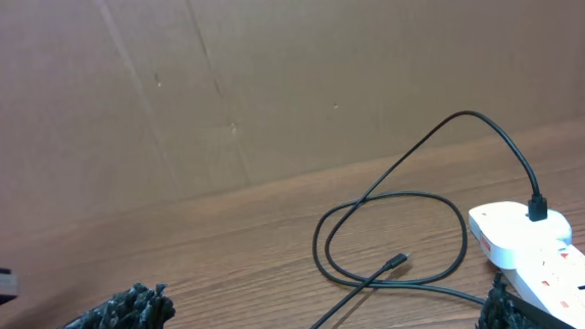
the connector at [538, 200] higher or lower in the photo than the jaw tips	Higher
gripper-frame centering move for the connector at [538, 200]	Right 18.2 cm, down 6.0 cm
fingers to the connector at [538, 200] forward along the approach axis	17.9 cm
